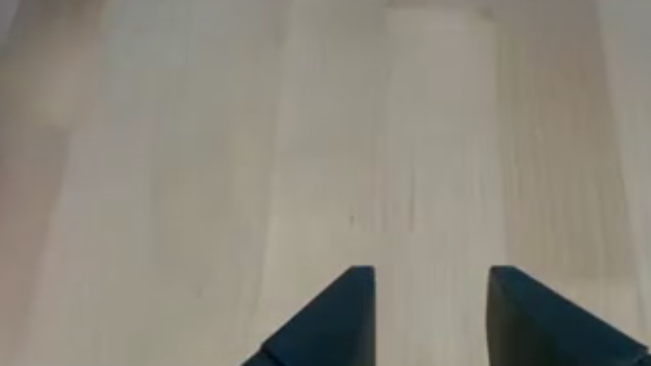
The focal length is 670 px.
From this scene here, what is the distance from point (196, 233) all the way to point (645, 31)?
0.691 ft

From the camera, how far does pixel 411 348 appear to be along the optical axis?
240 mm

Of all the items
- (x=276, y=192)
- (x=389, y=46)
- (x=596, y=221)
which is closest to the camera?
(x=596, y=221)

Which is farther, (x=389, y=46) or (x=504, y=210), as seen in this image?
(x=389, y=46)

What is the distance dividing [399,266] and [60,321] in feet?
0.440

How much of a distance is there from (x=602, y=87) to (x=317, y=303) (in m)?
0.224

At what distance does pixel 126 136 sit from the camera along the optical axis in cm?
30.0

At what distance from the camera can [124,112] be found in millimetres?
306

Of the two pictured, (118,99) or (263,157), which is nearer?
(263,157)

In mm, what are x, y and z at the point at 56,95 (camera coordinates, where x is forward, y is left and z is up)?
(316, 124, 41)

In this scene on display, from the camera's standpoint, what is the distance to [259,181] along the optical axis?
279mm

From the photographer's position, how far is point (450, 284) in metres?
0.247

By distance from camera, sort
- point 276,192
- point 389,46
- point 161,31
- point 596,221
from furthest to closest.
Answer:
point 161,31
point 389,46
point 276,192
point 596,221

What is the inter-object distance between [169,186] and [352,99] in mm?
86

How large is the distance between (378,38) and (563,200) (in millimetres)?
110

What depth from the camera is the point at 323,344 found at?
0.076 metres

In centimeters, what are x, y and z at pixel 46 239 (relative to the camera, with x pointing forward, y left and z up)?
(28.3, 11.6, -2.3)

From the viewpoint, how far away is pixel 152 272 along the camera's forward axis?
0.882 ft

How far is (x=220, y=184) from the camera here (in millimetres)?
282

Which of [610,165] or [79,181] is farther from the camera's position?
[79,181]

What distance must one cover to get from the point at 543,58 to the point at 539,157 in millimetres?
49

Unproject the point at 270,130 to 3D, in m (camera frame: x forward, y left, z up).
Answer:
(0.289, 0.023, 0.023)

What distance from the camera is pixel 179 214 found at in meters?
0.279
